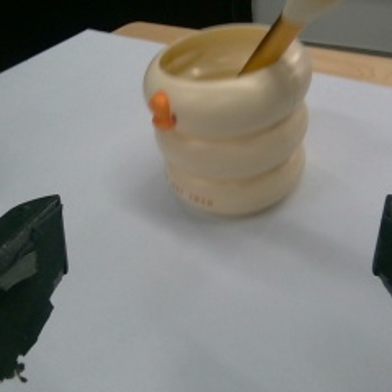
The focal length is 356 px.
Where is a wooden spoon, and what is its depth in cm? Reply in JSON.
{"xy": [276, 31], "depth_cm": 17.2}
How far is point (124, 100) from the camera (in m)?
0.401
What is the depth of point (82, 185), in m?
0.305
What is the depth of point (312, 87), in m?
0.354
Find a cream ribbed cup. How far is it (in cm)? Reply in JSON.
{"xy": [229, 131], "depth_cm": 19.3}
